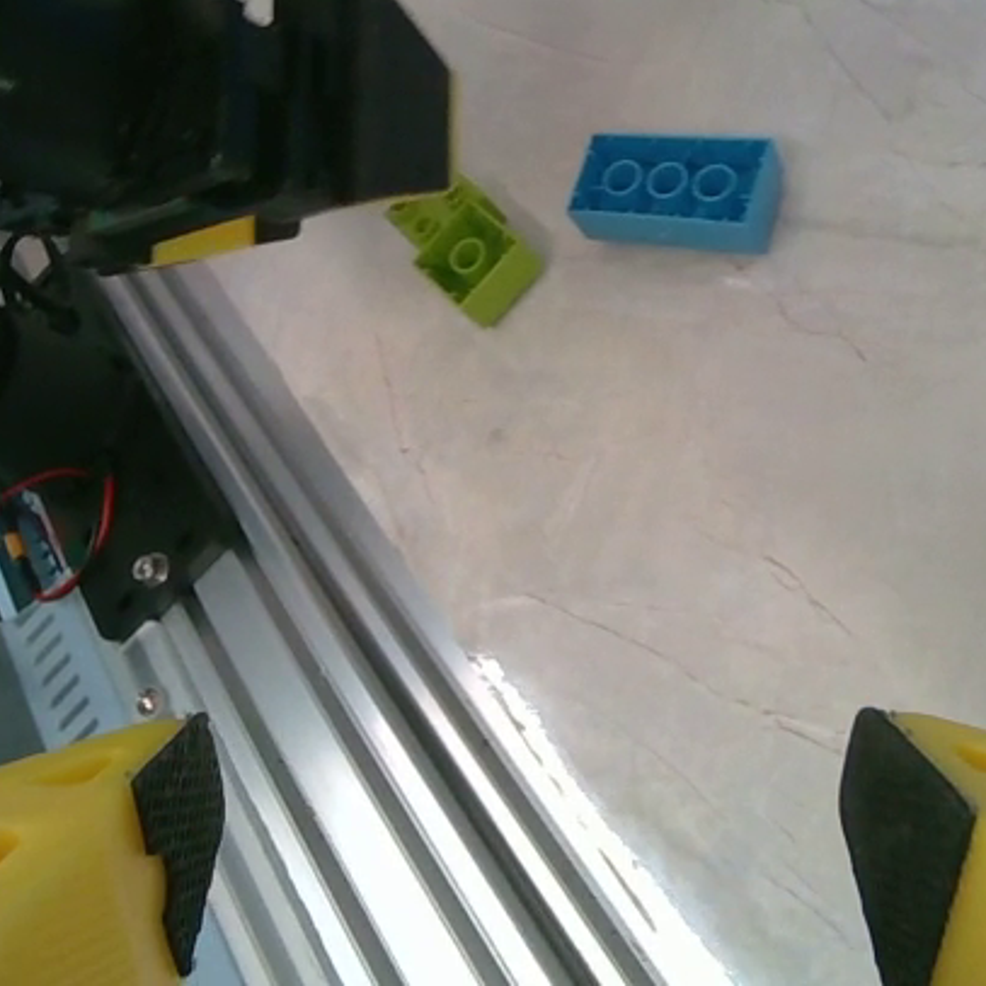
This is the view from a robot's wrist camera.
Q: If the picture were gradually cropped from its right side, which of the blue lego near column 652, row 187 or the lime green lego near column 473, row 258 would survive longer?
A: the lime green lego
Q: In the camera's image, would moving the blue lego near column 652, row 187 straight to the left head it toward the lime green lego near column 473, row 258?
A: yes
